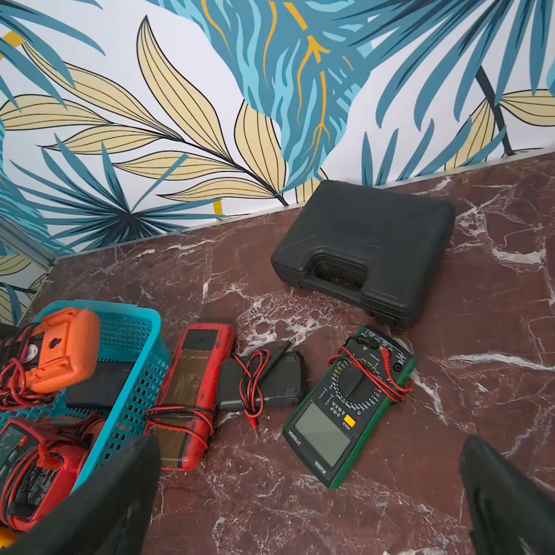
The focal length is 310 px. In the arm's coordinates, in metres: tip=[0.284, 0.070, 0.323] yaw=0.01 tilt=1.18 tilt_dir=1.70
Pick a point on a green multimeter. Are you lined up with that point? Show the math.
Green multimeter: at (329, 428)
Going straight down, the gripper lands at: (387, 525)
Error right in the picture ≈ -0.051 m
Error up in the picture ≈ 0.084 m
Picture right, in the arm's axes = (cos(yaw), sin(yaw)) = (cos(0.01), sin(0.01)) = (1.000, 0.010)
Picture up, in the arm's axes = (-sin(yaw), cos(yaw)) = (-0.010, 1.000)
Move = error right × picture right + error up × picture up = -0.051 × (1.000, 0.010) + 0.084 × (-0.010, 1.000) = (-0.052, 0.083) m
Target = tip + move = (0.284, 0.070) + (-0.052, 0.083) = (0.232, 0.153) m
Length of the move = √((-0.052)² + 0.083²) = 0.098 m
Lined up (within 0.02 m)? 0.098 ≥ 0.02, so no
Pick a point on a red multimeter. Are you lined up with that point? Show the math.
Red multimeter: at (181, 415)
Going straight down, the gripper lands at: (387, 525)
Error right in the picture ≈ -0.245 m
Error up in the picture ≈ 0.107 m
Picture right, in the arm's axes = (cos(yaw), sin(yaw)) = (cos(0.01), sin(0.01)) = (1.000, 0.010)
Picture up, in the arm's axes = (-sin(yaw), cos(yaw)) = (-0.010, 1.000)
Move = error right × picture right + error up × picture up = -0.245 × (1.000, 0.010) + 0.107 × (-0.010, 1.000) = (-0.246, 0.105) m
Target = tip + move = (0.284, 0.070) + (-0.246, 0.105) = (0.038, 0.175) m
Length of the move = √((-0.246)² + 0.105²) = 0.267 m
Lined up (within 0.02 m)? 0.267 ≥ 0.02, so no
